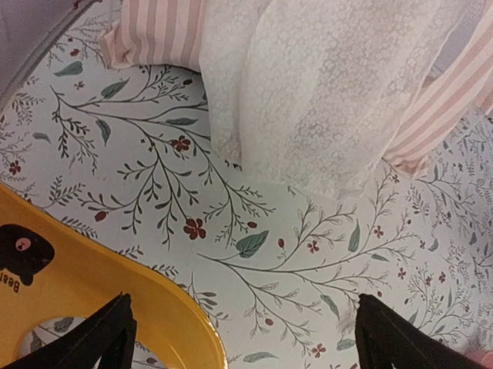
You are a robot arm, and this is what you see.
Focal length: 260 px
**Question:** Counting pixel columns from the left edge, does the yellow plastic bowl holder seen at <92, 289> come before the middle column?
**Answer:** yes

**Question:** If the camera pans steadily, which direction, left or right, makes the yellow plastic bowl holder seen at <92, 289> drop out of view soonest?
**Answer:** right

